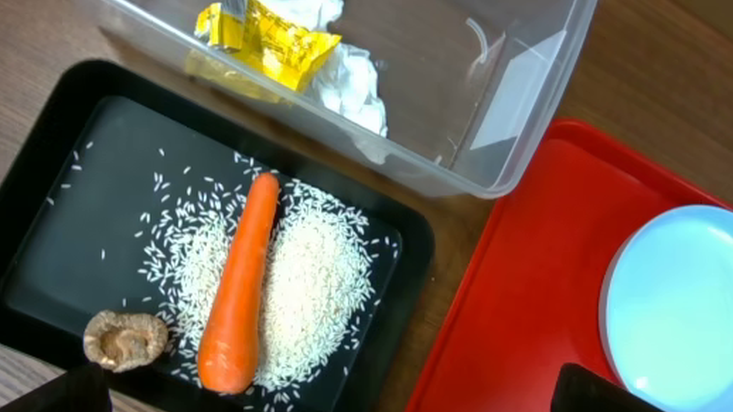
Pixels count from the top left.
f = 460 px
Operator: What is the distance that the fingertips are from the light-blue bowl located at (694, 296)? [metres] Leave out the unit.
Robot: 0.435
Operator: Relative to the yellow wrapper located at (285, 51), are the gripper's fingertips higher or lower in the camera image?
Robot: Lower
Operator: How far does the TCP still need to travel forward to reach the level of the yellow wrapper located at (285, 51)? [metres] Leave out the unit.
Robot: 0.241
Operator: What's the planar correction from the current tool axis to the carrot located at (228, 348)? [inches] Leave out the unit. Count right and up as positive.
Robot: [-2.6, -5.0]
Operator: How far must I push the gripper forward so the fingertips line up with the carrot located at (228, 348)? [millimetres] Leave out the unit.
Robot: 157
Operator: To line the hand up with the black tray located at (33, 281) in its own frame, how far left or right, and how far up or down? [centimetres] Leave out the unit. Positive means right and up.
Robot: [-20.7, -10.0]
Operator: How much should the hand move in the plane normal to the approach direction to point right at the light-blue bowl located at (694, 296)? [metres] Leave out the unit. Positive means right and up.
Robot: [0.313, -0.158]
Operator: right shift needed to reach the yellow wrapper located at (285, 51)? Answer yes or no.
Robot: No
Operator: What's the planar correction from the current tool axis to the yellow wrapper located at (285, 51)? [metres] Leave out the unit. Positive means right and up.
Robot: [-0.031, 0.043]
